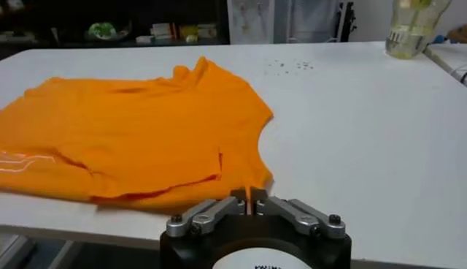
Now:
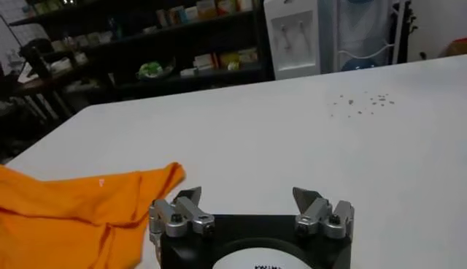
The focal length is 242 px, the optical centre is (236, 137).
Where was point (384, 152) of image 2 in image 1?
[296, 98]
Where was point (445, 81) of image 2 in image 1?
[352, 58]
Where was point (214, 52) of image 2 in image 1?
[173, 23]
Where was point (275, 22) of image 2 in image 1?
[235, 1]
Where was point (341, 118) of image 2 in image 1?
[272, 76]
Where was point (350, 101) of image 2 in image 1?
[281, 65]
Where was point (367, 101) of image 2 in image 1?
[294, 66]
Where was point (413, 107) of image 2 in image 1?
[325, 72]
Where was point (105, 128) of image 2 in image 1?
[51, 70]
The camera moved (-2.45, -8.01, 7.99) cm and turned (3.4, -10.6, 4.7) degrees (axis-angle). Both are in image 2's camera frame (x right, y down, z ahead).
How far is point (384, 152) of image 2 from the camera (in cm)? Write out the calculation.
In image 1: (296, 98)
Lens distortion: small
With the camera's turn undone = (296, 98) rotated by (-3.4, 10.6, -4.7) degrees = (342, 104)
Disparity in y = 104 - 152 = -48 px
Pixels from centre = 104 - 137 = -33 px
Depth = (focal length · move down - pixels from centre · move ahead) / disparity = (242 · (-8.01) - (-33) · 7.99) / (-48) = (-1938.42 - (-263.67)) / (-48) = -1674.75 / (-48) = 34.9 cm
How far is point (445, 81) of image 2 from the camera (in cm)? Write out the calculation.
In image 1: (352, 58)
Lens distortion: small
With the camera's turn undone = (352, 58) rotated by (-3.4, 10.6, -4.7) degrees = (403, 54)
Disparity in x = 403 - 445 = -42 px
Pixels from centre = 403 - 236 = 167 px
Depth = (focal length · move right - pixels from centre · move ahead) / disparity = (242 · (-2.45) - 167 · 7.99) / (-42) = (-592.9 - 1334.33) / (-42) = -1927.23 / (-42) = 45.9 cm
